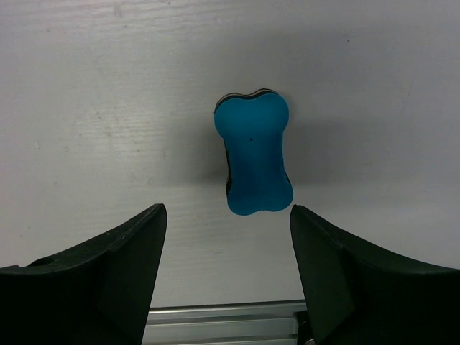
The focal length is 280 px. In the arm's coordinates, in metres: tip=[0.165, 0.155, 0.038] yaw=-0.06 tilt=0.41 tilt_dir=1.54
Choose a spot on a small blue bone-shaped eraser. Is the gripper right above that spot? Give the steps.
Small blue bone-shaped eraser: pixel (249, 121)
Going straight down, the gripper lands at: (223, 186)
Offset right in the picture ≈ 0.013 m
Offset up in the picture ≈ 0.043 m
Picture right, in the arm's axes = (cos(yaw), sin(yaw)) = (cos(-0.06), sin(-0.06)) = (0.998, -0.060)
Picture up, in the arm's axes = (-sin(yaw), cos(yaw)) = (0.060, 0.998)
Move = offset right × picture right + offset up × picture up = 0.013 × (0.998, -0.060) + 0.043 × (0.060, 0.998) = (0.016, 0.042) m
Target = tip + move = (0.165, 0.155) + (0.016, 0.042) = (0.181, 0.197) m
Length of the move = √(0.016² + 0.042²) = 0.045 m
Lined up (within 0.02 m)? 0.045 ≥ 0.02, so no
